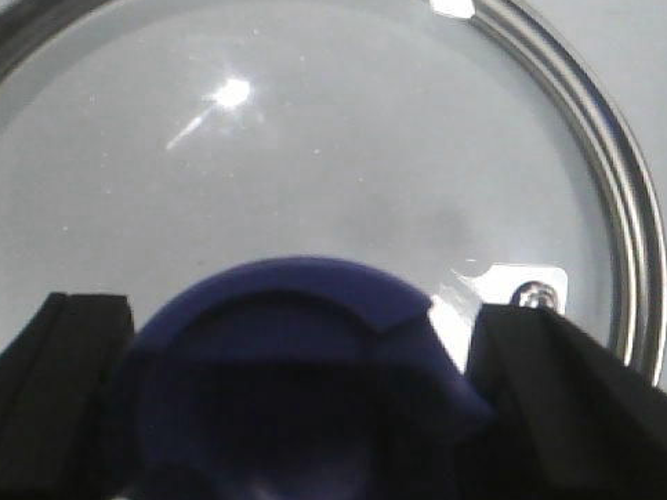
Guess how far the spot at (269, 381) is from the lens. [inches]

4.0 inches.

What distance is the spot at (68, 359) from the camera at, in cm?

9.2 centimetres.

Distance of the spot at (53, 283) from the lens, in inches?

5.8 inches.

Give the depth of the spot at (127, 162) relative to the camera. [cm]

14.2 centimetres.

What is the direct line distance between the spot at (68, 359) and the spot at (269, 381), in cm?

2.9 centimetres.

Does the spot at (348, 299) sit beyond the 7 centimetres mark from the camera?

Yes.

